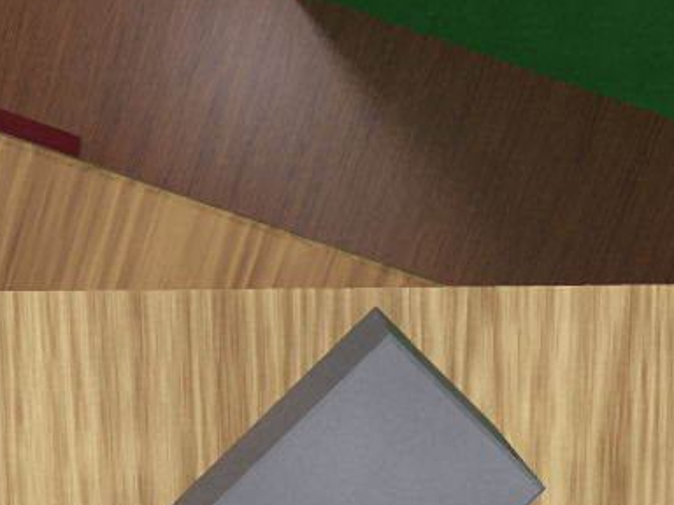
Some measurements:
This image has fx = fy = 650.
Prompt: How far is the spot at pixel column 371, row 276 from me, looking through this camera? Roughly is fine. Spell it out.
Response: seventeen centimetres

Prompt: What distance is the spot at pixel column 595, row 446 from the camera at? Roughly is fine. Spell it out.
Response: seventeen centimetres

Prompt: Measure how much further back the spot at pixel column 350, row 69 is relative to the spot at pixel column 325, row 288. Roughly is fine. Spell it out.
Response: ninety-one centimetres

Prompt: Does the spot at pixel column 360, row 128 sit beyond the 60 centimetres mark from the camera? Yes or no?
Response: yes

